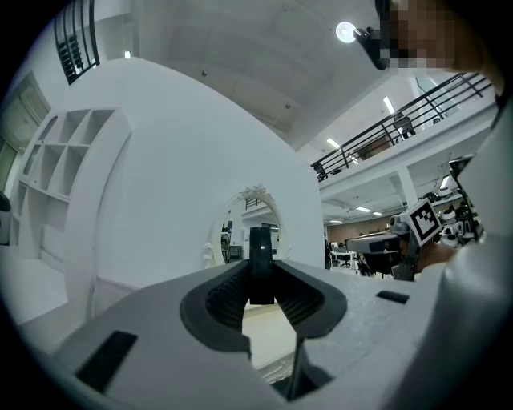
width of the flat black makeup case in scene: 1.9 cm
